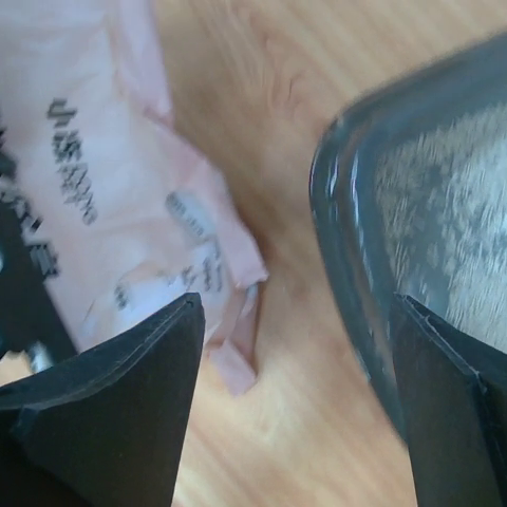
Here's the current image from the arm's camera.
After spinning the image half a turn, is the pink-white litter bag at pixel x=47, y=66 on the left-hand side?
no
Would the part of the pink-white litter bag at pixel x=47, y=66 survive a crop that discards the left half of the image?
no
